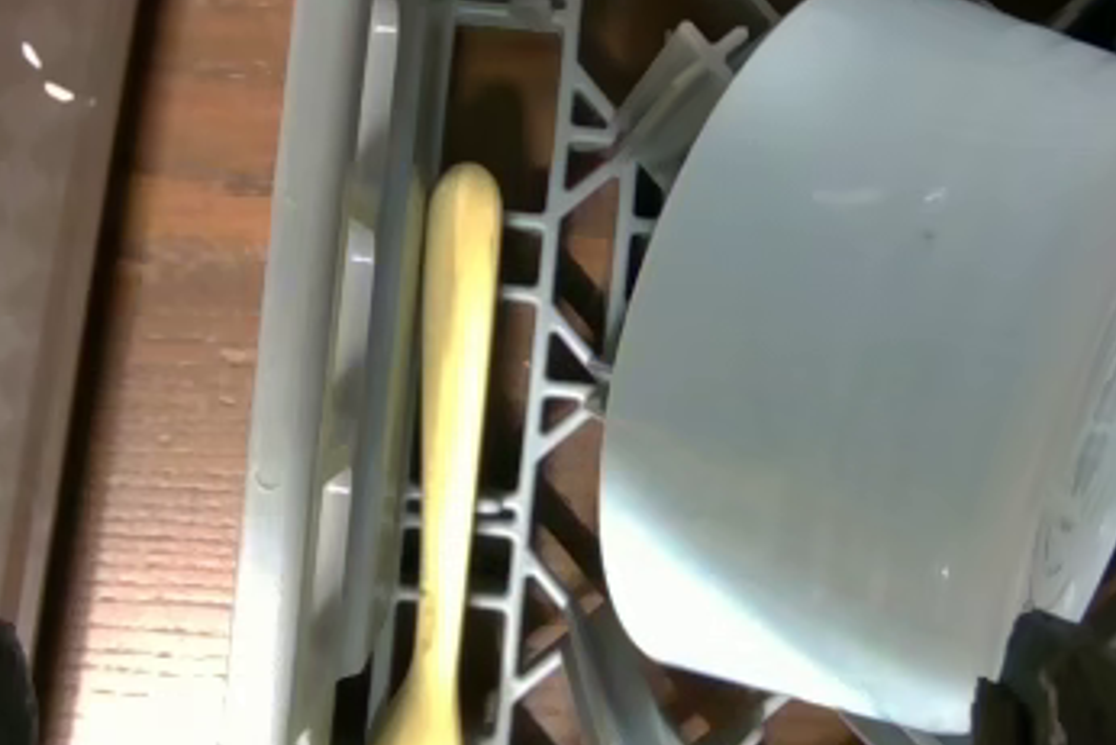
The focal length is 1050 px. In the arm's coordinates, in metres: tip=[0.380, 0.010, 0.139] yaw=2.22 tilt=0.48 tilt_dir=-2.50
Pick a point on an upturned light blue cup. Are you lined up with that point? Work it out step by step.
Upturned light blue cup: at (927, 395)
Spot straight below the gripper: (493, 517)
Gap right in the picture ≈ 0.050 m
Gap up in the picture ≈ 0.028 m
Picture right, in the arm's axes = (cos(yaw), sin(yaw)) = (cos(2.22), sin(2.22)) = (-0.605, 0.797)
Picture up, in the arm's axes = (-sin(yaw), cos(yaw)) = (-0.797, -0.605)
Move = gap right · picture right + gap up · picture up = 0.050 · (-0.605, 0.797) + 0.028 · (-0.797, -0.605) = (-0.053, 0.023) m
Target = tip + move = (0.380, 0.010) + (-0.053, 0.023) = (0.327, 0.033) m
Distance to move = √((-0.053)² + 0.023²) = 0.058 m
Lined up (within 0.02 m)? 0.058 ≥ 0.02, so no
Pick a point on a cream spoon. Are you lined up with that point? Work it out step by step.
Cream spoon: at (437, 491)
Spot straight below the gripper: (493, 517)
Gap right in the picture ≈ -0.012 m
Gap up in the picture ≈ 0.006 m
Picture right, in the arm's axes = (cos(yaw), sin(yaw)) = (cos(2.22), sin(2.22)) = (-0.605, 0.797)
Picture up, in the arm's axes = (-sin(yaw), cos(yaw)) = (-0.797, -0.605)
Move = gap right · picture right + gap up · picture up = -0.012 · (-0.605, 0.797) + 0.006 · (-0.797, -0.605) = (0.002, -0.013) m
Target = tip + move = (0.380, 0.010) + (0.002, -0.013) = (0.382, -0.003) m
Distance to move = √(0.002² + (-0.013)²) = 0.013 m
Lined up (within 0.02 m)? 0.013 < 0.02, so yes
